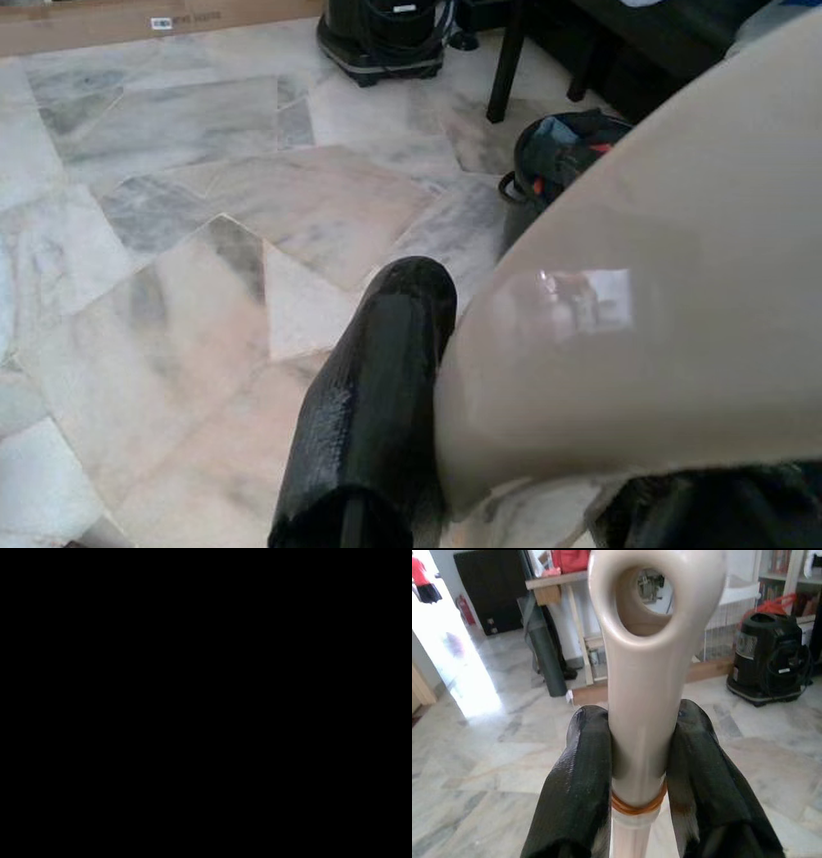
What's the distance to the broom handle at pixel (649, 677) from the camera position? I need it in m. 0.064
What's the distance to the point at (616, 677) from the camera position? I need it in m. 0.068
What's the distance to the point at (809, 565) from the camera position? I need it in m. 1.160
